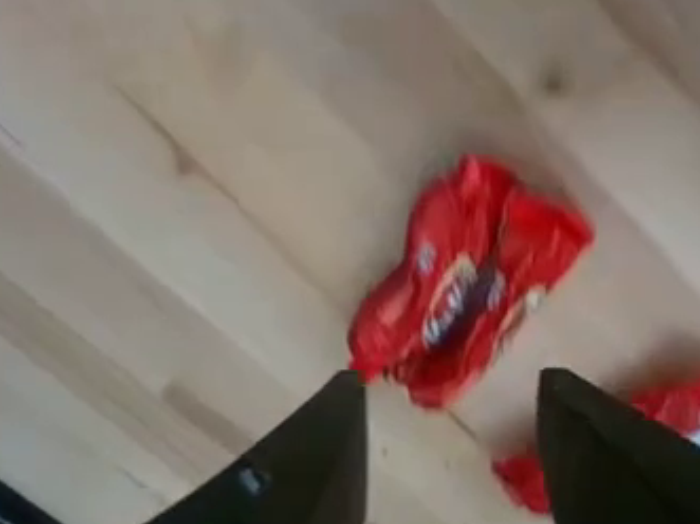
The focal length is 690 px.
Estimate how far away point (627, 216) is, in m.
0.212
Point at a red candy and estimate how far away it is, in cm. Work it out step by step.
Pixel: (462, 282)
Edge pixels: (407, 241), (514, 330)
Apparent size = √((514 − 407)² + (330 − 241)²) = 139 px
Actual size ≈ 4.2 cm
Depth = focal length × actual size / apparent size = 690 × 4.2 / 139 = 20.8 cm
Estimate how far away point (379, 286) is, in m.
0.227
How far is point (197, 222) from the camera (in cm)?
23.3
